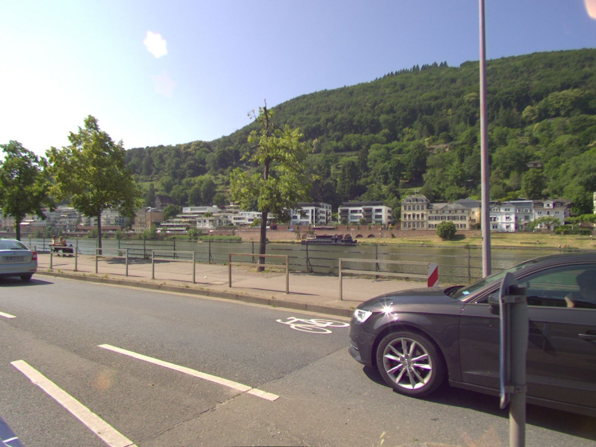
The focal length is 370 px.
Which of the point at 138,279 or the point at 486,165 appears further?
the point at 138,279

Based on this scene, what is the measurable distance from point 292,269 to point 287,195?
9.06 ft

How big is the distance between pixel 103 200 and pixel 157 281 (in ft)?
36.8

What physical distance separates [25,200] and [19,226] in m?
1.93

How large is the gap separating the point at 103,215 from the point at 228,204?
35.5 feet

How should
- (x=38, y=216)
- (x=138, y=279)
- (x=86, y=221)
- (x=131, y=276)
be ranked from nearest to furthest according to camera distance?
(x=138, y=279) → (x=131, y=276) → (x=86, y=221) → (x=38, y=216)

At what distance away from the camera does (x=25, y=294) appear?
10225 mm

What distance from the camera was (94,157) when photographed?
19.7 m

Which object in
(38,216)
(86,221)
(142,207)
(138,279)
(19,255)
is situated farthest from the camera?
(38,216)

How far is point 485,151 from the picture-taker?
22.2ft

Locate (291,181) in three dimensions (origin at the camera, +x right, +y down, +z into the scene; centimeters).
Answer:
(-32, -174, 1580)

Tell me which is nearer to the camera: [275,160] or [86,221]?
[275,160]

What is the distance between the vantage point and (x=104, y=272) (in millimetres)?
15721

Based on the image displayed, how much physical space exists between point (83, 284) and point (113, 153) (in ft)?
34.1

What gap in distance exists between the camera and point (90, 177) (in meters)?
20.6

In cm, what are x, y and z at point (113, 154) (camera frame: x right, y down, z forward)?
(-1049, -381, 2051)

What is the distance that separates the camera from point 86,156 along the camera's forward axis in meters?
18.9

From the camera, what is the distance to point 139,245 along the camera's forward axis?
64.7ft

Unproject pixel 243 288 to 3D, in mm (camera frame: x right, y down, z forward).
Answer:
(-1621, 1878, 10977)

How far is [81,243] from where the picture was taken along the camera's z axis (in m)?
23.5

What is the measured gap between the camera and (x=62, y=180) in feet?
61.6

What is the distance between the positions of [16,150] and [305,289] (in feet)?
94.7

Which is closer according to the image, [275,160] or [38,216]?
[275,160]
